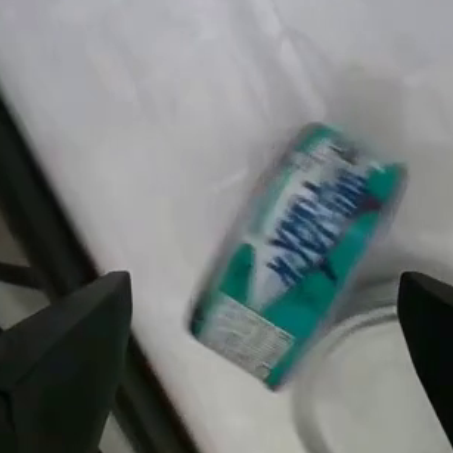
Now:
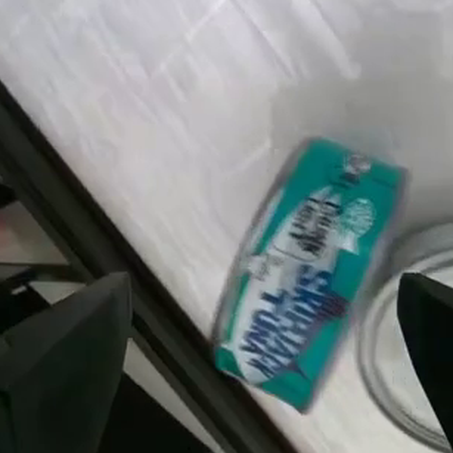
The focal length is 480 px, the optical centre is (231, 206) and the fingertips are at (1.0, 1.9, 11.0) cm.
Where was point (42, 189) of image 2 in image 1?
[14, 185]
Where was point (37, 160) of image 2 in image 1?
[13, 154]
